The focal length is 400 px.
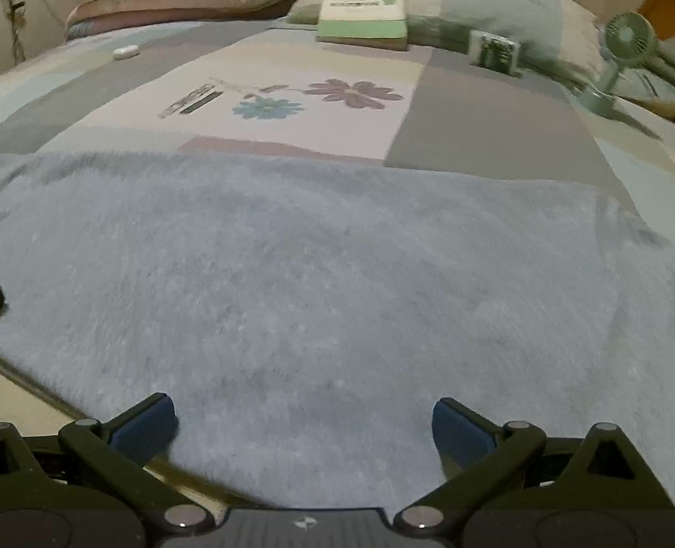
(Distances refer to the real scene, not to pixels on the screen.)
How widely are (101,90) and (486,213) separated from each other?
520mm

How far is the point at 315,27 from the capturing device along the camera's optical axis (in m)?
0.723

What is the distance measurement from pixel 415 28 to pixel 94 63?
621 millimetres

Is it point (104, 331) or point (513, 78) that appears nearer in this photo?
point (104, 331)

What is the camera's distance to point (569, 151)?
1.204 ft

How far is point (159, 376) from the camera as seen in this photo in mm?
151

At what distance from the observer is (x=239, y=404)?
146mm

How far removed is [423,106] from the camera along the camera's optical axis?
407 mm

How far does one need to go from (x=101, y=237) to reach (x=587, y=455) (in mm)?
252

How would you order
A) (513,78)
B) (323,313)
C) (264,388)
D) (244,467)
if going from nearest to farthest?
1. (244,467)
2. (264,388)
3. (323,313)
4. (513,78)

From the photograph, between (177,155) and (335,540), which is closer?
(335,540)

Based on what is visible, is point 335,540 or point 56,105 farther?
point 56,105

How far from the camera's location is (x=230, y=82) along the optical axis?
17.61 inches

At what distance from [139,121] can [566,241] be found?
0.395 metres

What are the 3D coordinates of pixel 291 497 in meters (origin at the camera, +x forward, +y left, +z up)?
(0.121, 0.015, -0.076)

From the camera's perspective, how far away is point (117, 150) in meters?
0.310

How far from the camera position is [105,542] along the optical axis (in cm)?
4.0

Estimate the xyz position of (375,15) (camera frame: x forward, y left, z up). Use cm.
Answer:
(63.4, -7.9, 48.1)

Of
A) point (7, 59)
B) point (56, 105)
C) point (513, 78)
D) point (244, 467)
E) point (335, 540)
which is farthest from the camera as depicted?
point (7, 59)

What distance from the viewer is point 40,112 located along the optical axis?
16.38 inches

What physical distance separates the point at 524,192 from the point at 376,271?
5.52 inches

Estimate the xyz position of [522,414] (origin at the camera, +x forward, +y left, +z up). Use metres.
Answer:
(0.148, -0.078, -0.056)

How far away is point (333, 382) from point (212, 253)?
0.317ft
